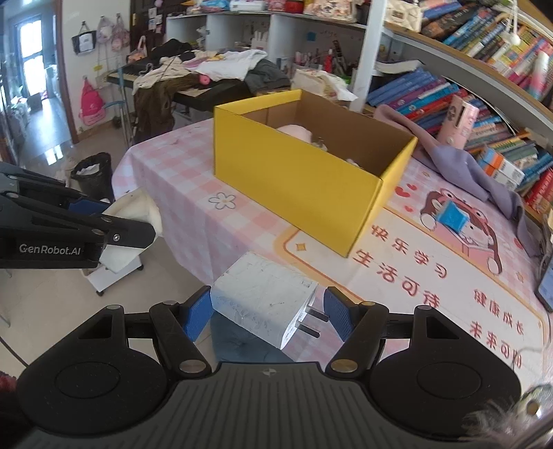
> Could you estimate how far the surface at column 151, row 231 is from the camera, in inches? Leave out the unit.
6.7
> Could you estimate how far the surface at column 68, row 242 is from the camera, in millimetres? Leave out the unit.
89
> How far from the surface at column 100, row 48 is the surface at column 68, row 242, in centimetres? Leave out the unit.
264.1
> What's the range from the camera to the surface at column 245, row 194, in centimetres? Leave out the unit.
36.9
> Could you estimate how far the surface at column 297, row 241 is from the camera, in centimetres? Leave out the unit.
32.0
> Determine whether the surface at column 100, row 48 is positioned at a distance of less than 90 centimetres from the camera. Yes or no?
no
